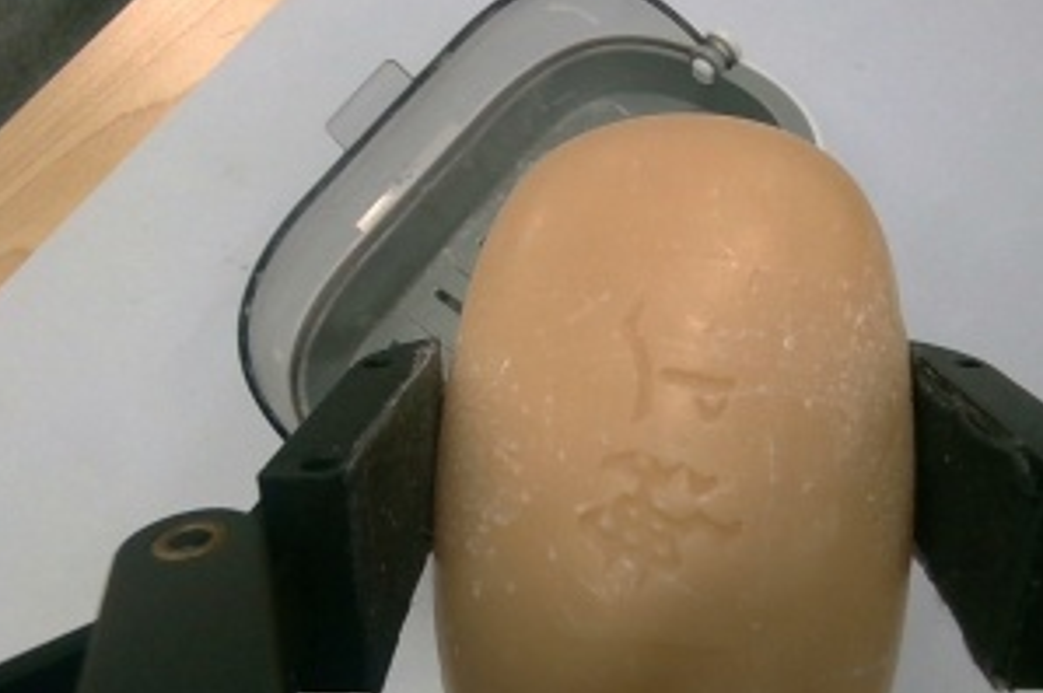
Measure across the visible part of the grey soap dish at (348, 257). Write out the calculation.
Real size ≈ 11.7 cm
Edges: (247, 298), (705, 41)
Size in the image = √((705 − 247)² + (298 − 41)²) = 525 px
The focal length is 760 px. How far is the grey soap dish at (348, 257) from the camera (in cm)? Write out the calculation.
Depth = focal length × real size / size in the image = 760 × 11.7 / 525 = 16.9 cm
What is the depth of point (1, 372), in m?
0.214
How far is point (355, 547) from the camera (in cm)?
7.2
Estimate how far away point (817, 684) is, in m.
0.079
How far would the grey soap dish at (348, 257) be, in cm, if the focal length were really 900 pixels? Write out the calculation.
Depth = focal length × real size / size in the image = 900 × 11.7 / 525 = 20.1 cm
